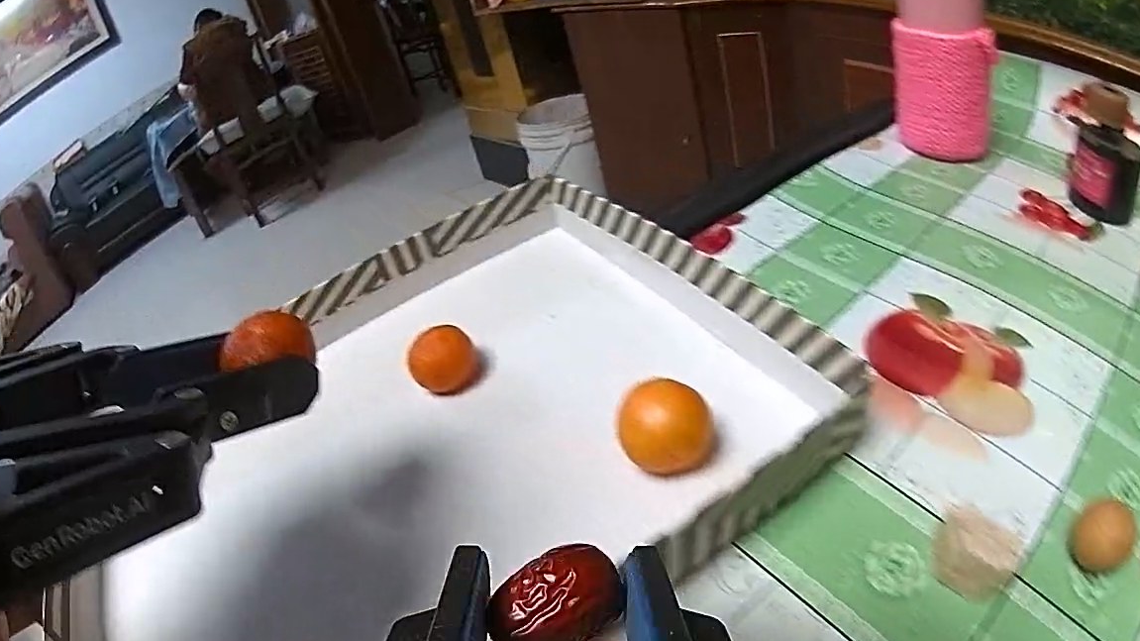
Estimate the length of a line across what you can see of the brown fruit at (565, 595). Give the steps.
True span ≈ 2.7 cm
Edges: (495, 640), (614, 566)
Apparent span = sqrt((614 - 495)^2 + (640 - 566)^2) = 140 px
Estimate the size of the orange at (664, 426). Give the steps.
True span ≈ 3.4 cm
Edges: (653, 380), (676, 474)
Apparent span = sqrt((676 - 653)^2 + (474 - 380)^2) = 97 px
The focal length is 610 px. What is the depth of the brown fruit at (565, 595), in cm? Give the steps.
Distance from the camera = focal length * true span / apparent span = 610 * 2.7 / 140 = 11.8 cm
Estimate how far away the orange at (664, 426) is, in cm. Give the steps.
Distance from the camera = focal length * true span / apparent span = 610 * 3.4 / 97 = 21.4 cm
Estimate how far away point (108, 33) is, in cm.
307.2
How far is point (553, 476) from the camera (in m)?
0.234
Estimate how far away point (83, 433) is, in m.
0.106
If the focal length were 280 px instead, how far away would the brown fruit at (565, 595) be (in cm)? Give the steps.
Distance from the camera = focal length * true span / apparent span = 280 * 2.7 / 140 = 5.4 cm
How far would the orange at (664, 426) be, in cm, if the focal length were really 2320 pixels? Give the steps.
Distance from the camera = focal length * true span / apparent span = 2320 * 3.4 / 97 = 81.3 cm
